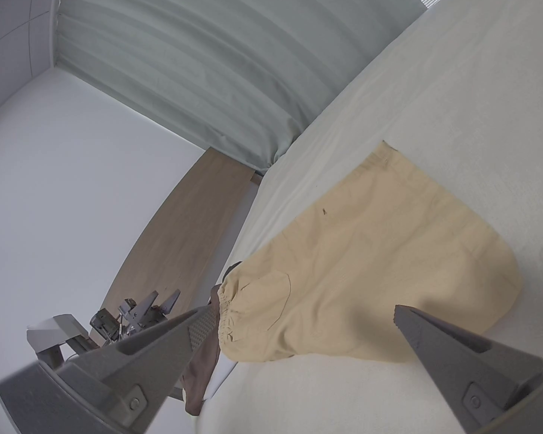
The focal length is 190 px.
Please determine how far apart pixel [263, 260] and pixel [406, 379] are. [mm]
291 mm.
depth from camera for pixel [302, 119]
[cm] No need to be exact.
107 cm.
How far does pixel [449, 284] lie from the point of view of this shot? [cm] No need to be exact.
11 cm.
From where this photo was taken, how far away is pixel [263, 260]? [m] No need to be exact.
0.36 m.
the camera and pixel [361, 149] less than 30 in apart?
Yes.
